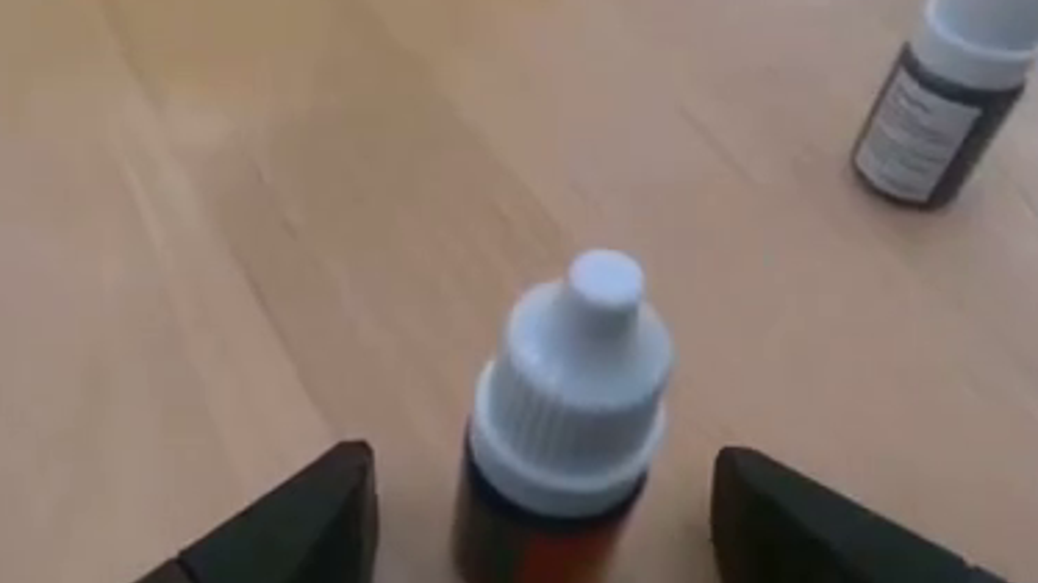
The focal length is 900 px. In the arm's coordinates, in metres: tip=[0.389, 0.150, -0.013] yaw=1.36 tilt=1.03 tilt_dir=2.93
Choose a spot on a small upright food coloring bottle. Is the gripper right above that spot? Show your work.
Small upright food coloring bottle: pixel (553, 473)
Going straight down, the gripper lands at: (558, 481)
Offset right in the image ≈ -0.004 m
Offset up in the image ≈ -0.016 m
Image right, in the arm's axes = (cos(yaw), sin(yaw)) = (cos(1.36), sin(1.36)) = (0.209, 0.978)
Image up, in the arm's axes = (-sin(yaw), cos(yaw)) = (-0.978, 0.209)
Move = offset right × image right + offset up × image up = -0.004 × (0.209, 0.978) + (-0.016) × (-0.978, 0.209) = (0.015, -0.007) m
Goal = tip + move = (0.389, 0.150) + (0.015, -0.007) = (0.404, 0.143) m
Distance to move = √(0.015² + (-0.007)²) = 0.017 m
Lined up (within 0.02 m)? 0.017 < 0.02, so yes
